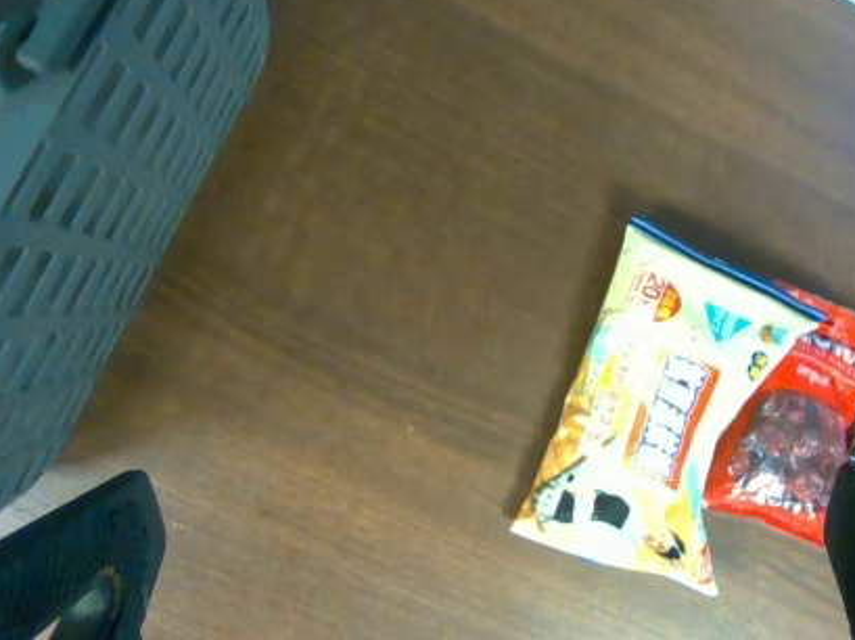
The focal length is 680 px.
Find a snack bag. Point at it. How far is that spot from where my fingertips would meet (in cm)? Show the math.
Where the fingertips would meet: pixel (494, 505), depth ≈ 9.5 cm
Snack bag: pixel (699, 327), depth ≈ 43.3 cm
Ahead = object depth - fingertip depth = 43.3 - 9.5 = 33.8 cm
Right of the fingertips ≈ 12.7 cm
Down from the fingertips ≈ 0.6 cm
Straight-line distance = √(ahead² + right² + down²) = √(33.8² + 12.7² + 0.6²) = 36.1 cm
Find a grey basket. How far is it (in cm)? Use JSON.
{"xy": [11, 187], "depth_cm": 21.0}
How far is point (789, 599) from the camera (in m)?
0.471
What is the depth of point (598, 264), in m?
0.475
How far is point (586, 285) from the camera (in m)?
0.473
